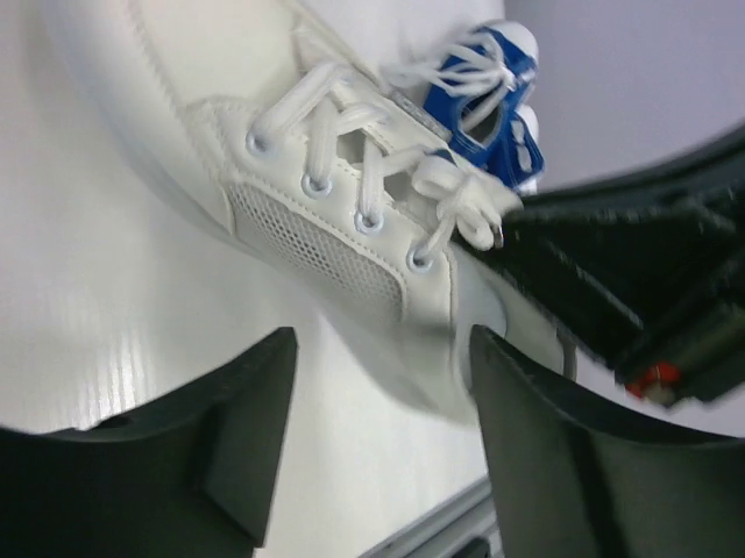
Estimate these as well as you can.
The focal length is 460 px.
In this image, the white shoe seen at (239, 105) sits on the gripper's left.
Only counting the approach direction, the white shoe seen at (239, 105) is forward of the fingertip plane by 2 in.
